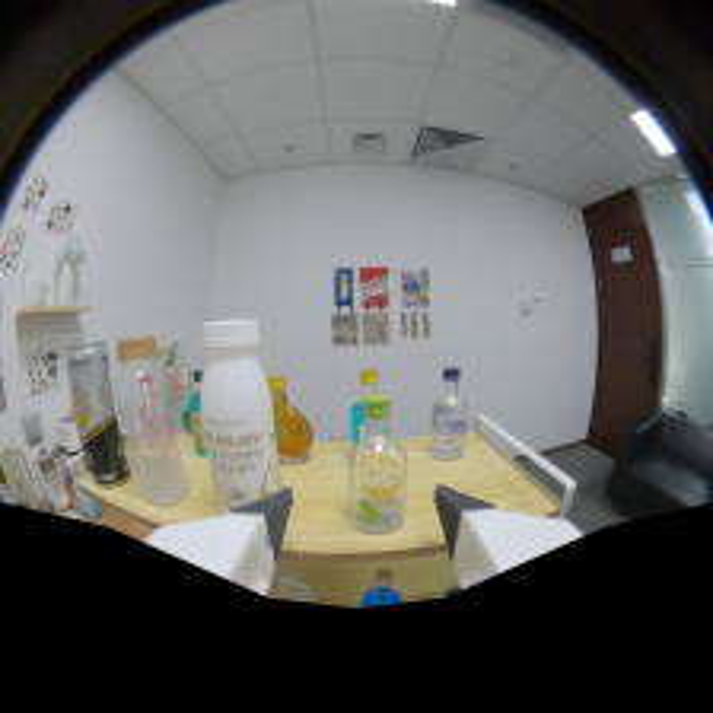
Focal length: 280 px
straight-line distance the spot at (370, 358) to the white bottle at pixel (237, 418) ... 1.8 metres
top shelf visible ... true
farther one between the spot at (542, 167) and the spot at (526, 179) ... the spot at (526, 179)
